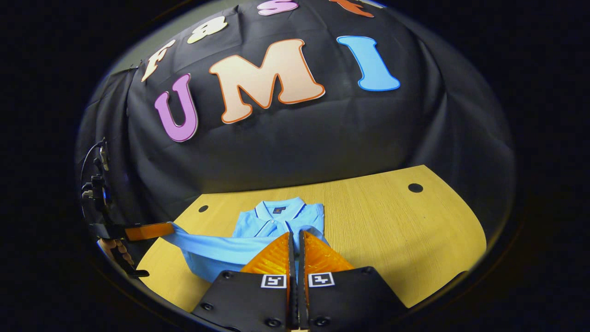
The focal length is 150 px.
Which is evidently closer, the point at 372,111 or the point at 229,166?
the point at 372,111

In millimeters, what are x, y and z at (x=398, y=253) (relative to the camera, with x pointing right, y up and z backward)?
(221, -202, -205)

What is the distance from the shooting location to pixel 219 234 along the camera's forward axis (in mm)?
383

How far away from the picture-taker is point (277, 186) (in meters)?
0.579

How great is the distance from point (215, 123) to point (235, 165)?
0.201m

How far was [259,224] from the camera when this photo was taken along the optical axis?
1.311 ft

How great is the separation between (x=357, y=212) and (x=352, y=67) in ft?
1.688

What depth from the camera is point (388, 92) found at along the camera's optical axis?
14.32 inches

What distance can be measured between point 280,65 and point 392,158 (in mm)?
555

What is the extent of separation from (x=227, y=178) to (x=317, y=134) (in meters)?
0.417

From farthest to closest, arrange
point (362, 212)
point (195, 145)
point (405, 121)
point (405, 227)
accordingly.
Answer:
point (195, 145) → point (405, 121) → point (362, 212) → point (405, 227)

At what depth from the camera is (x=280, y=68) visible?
36.3 centimetres

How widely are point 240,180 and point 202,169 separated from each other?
0.631 ft

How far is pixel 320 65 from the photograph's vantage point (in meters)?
0.354

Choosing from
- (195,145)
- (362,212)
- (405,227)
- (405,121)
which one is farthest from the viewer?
(195,145)

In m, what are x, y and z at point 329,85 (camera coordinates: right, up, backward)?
(0.107, 0.298, -0.385)

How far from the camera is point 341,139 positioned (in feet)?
1.521

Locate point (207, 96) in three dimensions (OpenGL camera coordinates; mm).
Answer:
(-314, 299, -396)

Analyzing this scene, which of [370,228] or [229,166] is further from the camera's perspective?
[229,166]

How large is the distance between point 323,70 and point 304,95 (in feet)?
0.395

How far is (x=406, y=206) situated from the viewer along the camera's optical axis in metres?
0.317

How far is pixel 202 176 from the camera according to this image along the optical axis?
57.3 centimetres

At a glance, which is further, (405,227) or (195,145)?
(195,145)
